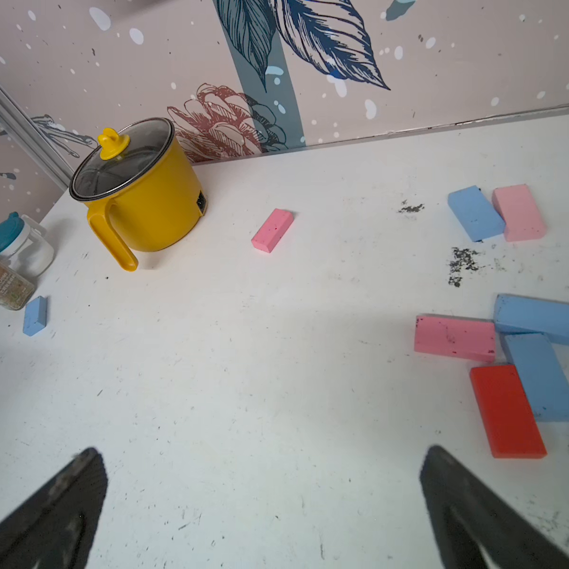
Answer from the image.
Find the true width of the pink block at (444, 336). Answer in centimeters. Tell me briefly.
About 3 centimeters.
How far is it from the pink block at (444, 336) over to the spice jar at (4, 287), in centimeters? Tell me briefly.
Approximately 64 centimeters.
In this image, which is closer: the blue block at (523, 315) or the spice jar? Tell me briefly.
The blue block, I think.
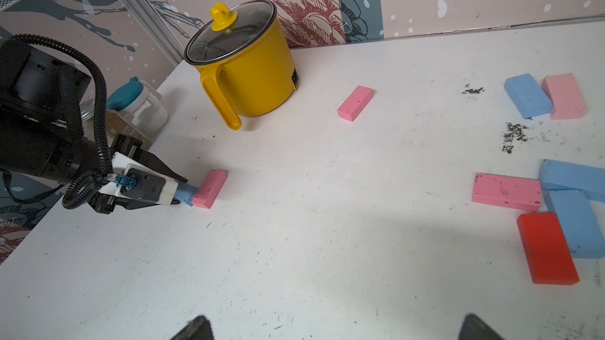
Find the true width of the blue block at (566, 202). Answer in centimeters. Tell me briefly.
About 3 centimeters.
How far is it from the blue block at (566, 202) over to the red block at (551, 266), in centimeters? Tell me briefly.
Approximately 6 centimeters.
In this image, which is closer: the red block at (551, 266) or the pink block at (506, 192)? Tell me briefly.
The red block, I think.
